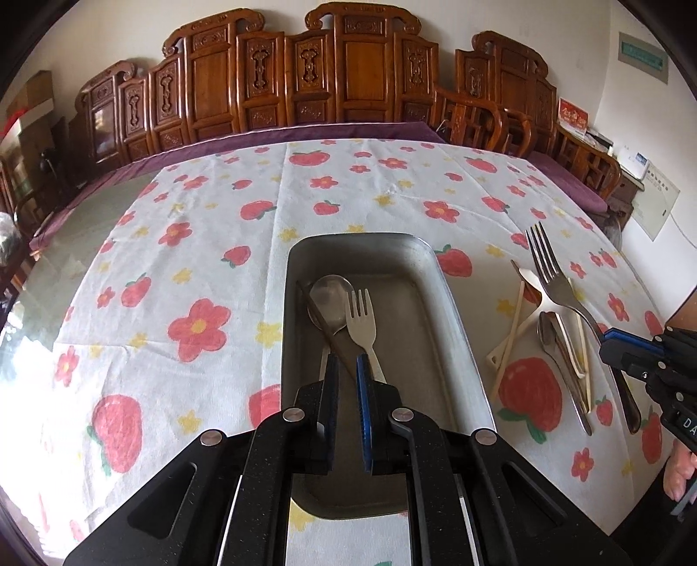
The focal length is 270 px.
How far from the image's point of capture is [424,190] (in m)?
0.395

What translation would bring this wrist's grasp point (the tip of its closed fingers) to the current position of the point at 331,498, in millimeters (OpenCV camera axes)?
(-11, 102, 14)

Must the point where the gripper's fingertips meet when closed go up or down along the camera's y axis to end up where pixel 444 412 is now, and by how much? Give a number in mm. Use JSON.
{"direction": "down", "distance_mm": 55}

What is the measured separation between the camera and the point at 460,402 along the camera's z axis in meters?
0.173

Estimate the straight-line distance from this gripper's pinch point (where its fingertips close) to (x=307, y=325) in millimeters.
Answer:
106

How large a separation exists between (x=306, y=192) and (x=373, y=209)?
0.108 meters

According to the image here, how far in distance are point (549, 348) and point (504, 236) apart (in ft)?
0.594

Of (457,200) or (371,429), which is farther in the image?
(457,200)

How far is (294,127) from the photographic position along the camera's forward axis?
0.957m

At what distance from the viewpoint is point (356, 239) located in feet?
0.765

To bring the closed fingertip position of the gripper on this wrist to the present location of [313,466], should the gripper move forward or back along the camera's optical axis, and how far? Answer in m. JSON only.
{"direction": "back", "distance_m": 0.064}

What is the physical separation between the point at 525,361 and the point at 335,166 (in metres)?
0.423

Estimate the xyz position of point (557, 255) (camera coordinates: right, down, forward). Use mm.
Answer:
(320, -62, 314)

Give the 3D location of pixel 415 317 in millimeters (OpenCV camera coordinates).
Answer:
(62, 19, 240)

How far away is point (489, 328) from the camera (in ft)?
0.770

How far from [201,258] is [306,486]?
0.269m

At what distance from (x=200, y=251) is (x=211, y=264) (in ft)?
0.118

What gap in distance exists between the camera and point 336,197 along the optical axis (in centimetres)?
36.8

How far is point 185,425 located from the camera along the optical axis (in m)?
0.168

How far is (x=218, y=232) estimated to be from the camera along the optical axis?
1.045 ft

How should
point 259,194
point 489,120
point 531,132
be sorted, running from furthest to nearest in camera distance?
point 489,120 → point 531,132 → point 259,194

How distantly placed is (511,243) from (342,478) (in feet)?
1.146

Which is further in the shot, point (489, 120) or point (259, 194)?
point (489, 120)

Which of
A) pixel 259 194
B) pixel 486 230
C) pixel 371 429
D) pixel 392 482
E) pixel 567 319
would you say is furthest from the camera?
pixel 259 194

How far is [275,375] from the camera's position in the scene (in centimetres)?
20.3

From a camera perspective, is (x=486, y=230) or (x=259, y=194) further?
(x=259, y=194)

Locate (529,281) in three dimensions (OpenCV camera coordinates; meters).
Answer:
(0.213, -0.017, 0.263)
